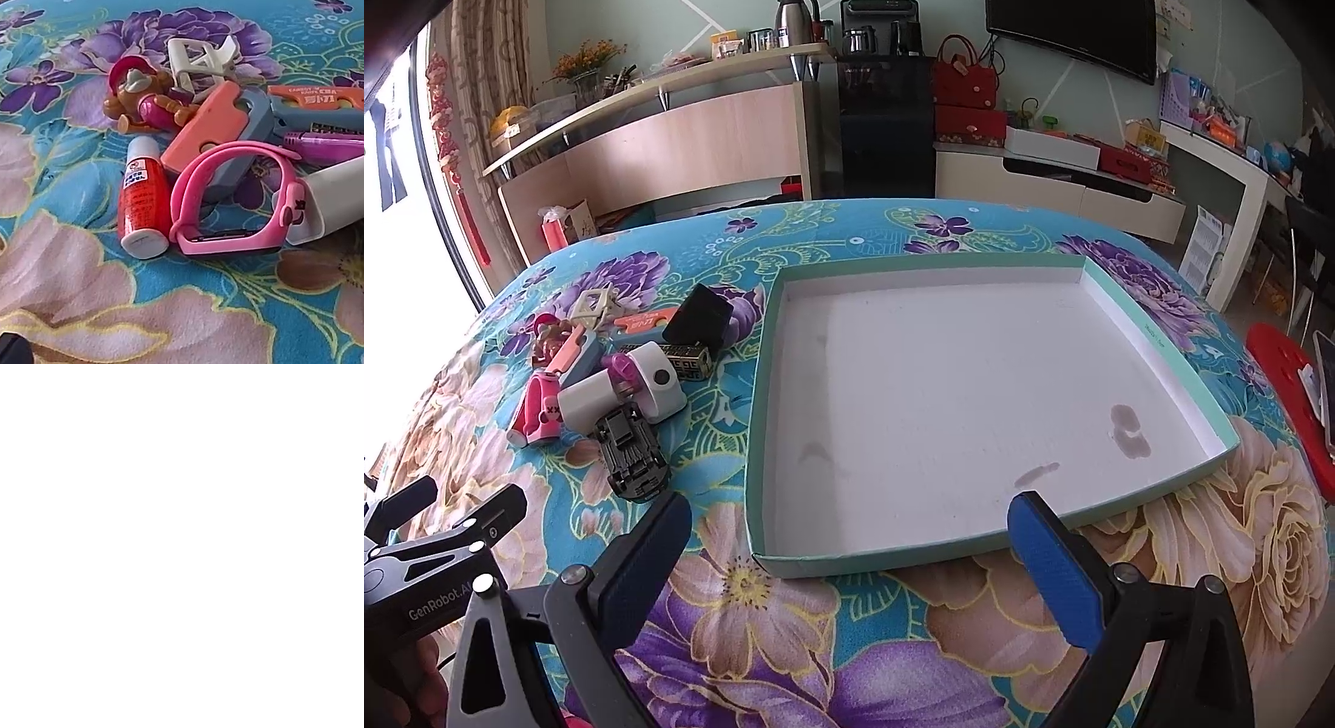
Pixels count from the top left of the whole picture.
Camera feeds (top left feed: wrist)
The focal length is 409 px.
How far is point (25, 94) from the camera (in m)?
0.298
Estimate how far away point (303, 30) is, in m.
0.345
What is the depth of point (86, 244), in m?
0.200
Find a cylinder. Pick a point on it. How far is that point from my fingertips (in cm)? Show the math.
Where the fingertips would meet: at (199, 323), depth ≈ 13.1 cm
Cylinder: at (345, 198), depth ≈ 16.8 cm
Forward = object depth − fingertip depth = 16.8 − 13.1 = 3.7 cm
Right of the fingertips ≈ 6.3 cm
Down from the fingertips ≈ -4.3 cm
Total distance = √(forward² + right² + down²) = √(3.7² + 6.3² + (-4.3)²) = 8.5 cm
